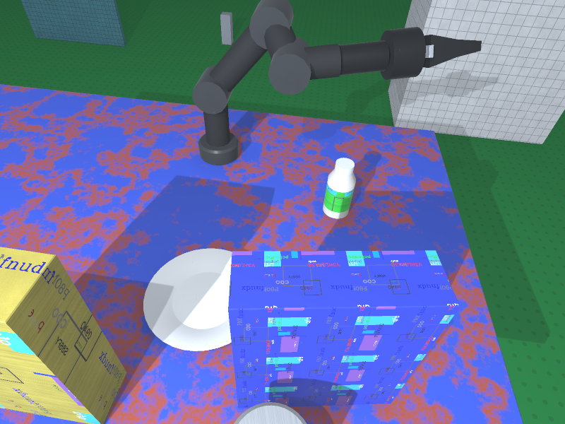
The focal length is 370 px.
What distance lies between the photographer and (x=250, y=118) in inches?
34.22

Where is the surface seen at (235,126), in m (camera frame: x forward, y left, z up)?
(0.841, 0.106, 0.192)

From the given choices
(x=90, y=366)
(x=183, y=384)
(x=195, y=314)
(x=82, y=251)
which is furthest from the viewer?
(x=82, y=251)

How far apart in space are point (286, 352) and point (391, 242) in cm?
34.4

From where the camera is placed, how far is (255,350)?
32.3cm

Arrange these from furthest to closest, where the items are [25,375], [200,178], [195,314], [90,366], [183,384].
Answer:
[200,178], [195,314], [183,384], [90,366], [25,375]

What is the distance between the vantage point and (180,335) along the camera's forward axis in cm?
47.2

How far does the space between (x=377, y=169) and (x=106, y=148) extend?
0.551 m

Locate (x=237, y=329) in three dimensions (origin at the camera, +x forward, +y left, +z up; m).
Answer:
(0.296, 0.036, -0.093)

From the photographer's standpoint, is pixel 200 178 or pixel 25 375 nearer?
pixel 25 375

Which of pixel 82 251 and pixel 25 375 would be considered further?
pixel 82 251

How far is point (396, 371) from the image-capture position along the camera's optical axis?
1.212 feet

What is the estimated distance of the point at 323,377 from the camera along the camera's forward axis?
371 mm

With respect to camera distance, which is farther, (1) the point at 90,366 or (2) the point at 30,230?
(2) the point at 30,230

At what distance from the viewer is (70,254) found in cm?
56.8

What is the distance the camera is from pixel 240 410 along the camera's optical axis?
1.391 feet

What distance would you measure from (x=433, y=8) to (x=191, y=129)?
4.906 ft

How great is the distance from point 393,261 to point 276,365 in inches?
5.74

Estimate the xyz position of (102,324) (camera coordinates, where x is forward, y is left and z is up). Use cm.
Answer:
(48.9, 23.5, -14.8)

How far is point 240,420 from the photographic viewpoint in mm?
317

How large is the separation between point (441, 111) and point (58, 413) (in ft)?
7.120

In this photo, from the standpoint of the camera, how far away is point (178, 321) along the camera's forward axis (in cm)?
49.3

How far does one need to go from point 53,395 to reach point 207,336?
6.80 inches
